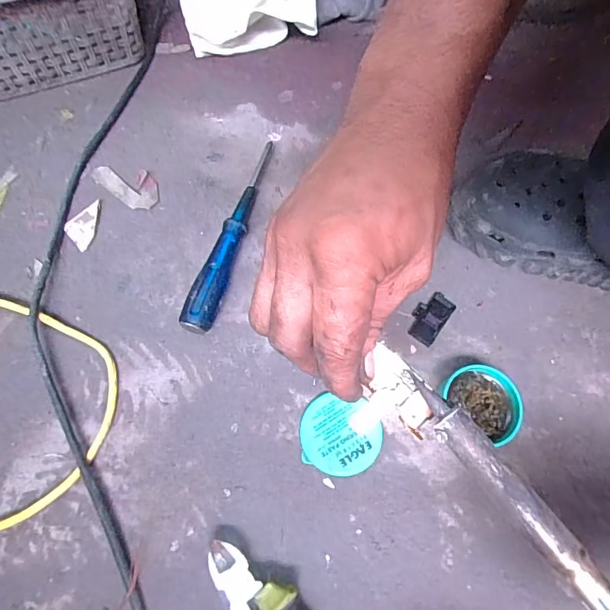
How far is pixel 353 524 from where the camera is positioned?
1.097ft

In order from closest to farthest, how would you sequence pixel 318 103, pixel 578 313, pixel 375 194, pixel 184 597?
pixel 375 194, pixel 184 597, pixel 578 313, pixel 318 103

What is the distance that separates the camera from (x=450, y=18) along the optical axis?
0.590ft

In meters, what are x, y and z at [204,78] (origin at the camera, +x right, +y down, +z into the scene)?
(-0.107, -0.240, 0.476)

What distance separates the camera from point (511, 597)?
0.32m

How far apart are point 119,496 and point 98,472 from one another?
0.079 ft

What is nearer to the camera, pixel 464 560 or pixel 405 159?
pixel 405 159

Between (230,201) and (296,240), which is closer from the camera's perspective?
(296,240)

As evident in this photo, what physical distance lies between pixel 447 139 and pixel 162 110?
1.174ft

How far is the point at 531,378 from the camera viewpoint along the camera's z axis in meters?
0.38

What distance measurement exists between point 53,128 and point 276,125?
222mm

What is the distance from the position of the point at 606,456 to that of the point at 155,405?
1.191 feet

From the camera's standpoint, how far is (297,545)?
0.33 metres

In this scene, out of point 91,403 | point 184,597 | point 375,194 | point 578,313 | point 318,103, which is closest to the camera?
point 375,194

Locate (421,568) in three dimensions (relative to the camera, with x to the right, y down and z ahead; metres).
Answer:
(0.084, 0.190, 0.324)

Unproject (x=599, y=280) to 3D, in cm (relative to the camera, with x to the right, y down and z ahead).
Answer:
(25.7, -2.1, 39.2)

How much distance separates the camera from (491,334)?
0.39 meters

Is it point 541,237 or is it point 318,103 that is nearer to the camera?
point 541,237

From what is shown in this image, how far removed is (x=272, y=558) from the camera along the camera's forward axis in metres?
0.32

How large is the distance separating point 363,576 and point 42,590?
224 mm

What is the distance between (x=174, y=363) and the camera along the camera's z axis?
14.56 inches

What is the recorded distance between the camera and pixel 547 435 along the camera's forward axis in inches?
14.25

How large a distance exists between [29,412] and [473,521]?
0.35 m
